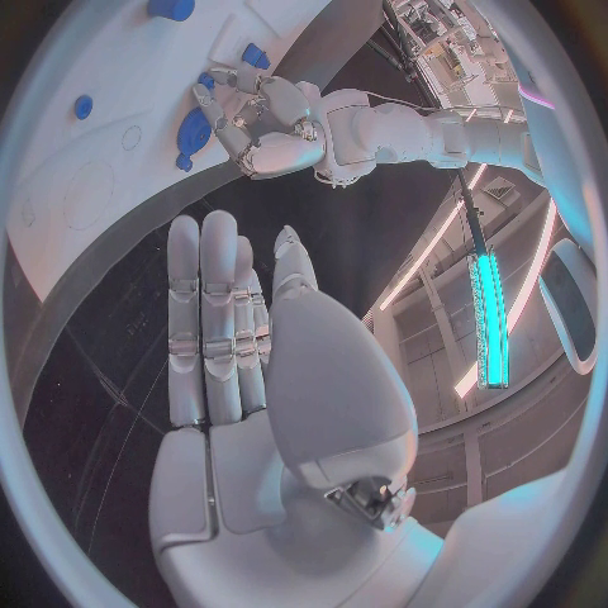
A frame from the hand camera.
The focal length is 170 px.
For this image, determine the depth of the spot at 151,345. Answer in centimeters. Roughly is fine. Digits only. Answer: 53
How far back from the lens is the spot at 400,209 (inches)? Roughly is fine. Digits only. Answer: 36
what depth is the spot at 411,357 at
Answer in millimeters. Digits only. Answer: 2214
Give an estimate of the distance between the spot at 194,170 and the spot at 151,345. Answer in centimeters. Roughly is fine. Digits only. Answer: 60
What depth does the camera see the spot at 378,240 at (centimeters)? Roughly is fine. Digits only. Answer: 101
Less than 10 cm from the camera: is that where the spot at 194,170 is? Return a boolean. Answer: false
